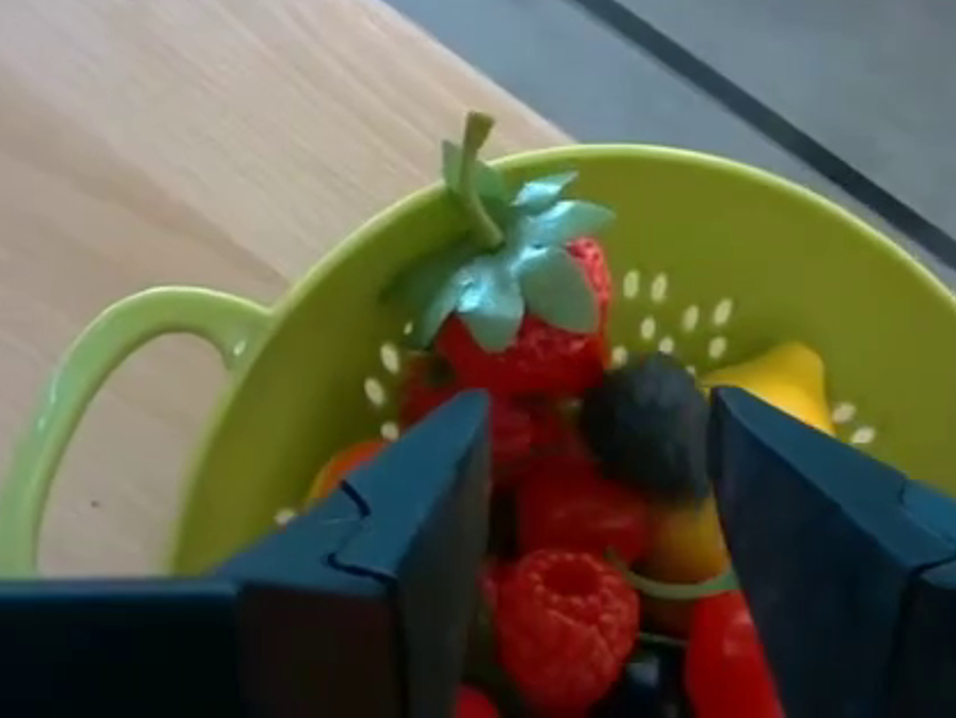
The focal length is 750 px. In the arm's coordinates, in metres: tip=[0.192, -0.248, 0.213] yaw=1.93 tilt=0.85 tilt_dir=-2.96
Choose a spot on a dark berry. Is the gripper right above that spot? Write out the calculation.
Dark berry: pixel (645, 420)
Spot straight below the gripper: (558, 487)
Error right in the picture ≈ 0.014 m
Error up in the picture ≈ 0.011 m
Picture right, in the arm's axes = (cos(yaw), sin(yaw)) = (cos(1.93), sin(1.93)) = (-0.352, 0.936)
Picture up, in the arm's axes = (-sin(yaw), cos(yaw)) = (-0.936, -0.352)
Move = error right × picture right + error up × picture up = 0.014 × (-0.352, 0.936) + 0.011 × (-0.936, -0.352) = (-0.015, 0.009) m
New position = tip + move = (0.192, -0.248) + (-0.015, 0.009) = (0.177, -0.239) m
Length of the move = √((-0.015)² + 0.009²) = 0.017 m
Lined up (within 0.02 m)? 0.017 < 0.02, so yes
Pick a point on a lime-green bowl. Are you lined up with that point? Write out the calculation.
Lime-green bowl: pixel (915, 352)
Spot straight below the gripper: (558, 487)
Error right in the picture ≈ 0.070 m
Error up in the picture ≈ 0.026 m
Picture right, in the arm's axes = (cos(yaw), sin(yaw)) = (cos(1.93), sin(1.93)) = (-0.352, 0.936)
Picture up, in the arm's axes = (-sin(yaw), cos(yaw)) = (-0.936, -0.352)
Move = error right × picture right + error up × picture up = 0.070 × (-0.352, 0.936) + 0.026 × (-0.936, -0.352) = (-0.049, 0.056) m
New position = tip + move = (0.192, -0.248) + (-0.049, 0.056) = (0.143, -0.192) m
Length of the move = √((-0.049)² + 0.056²) = 0.074 m
Lined up (within 0.02 m)? 0.074 ≥ 0.02, so no
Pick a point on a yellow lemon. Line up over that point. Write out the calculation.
Yellow lemon: pixel (789, 379)
Spot straight below the gripper: (558, 487)
Error right in the picture ≈ 0.046 m
Error up in the picture ≈ 0.022 m
Picture right, in the arm's axes = (cos(yaw), sin(yaw)) = (cos(1.93), sin(1.93)) = (-0.352, 0.936)
Picture up, in the arm's axes = (-sin(yaw), cos(yaw)) = (-0.936, -0.352)
Move = error right × picture right + error up × picture up = 0.046 × (-0.352, 0.936) + 0.022 × (-0.936, -0.352) = (-0.037, 0.035) m
New position = tip + move = (0.192, -0.248) + (-0.037, 0.035) = (0.155, -0.213) m
Length of the move = √((-0.037)² + 0.035²) = 0.051 m
Lined up to begin with (within 0.02 m)? 0.051 ≥ 0.02, so no
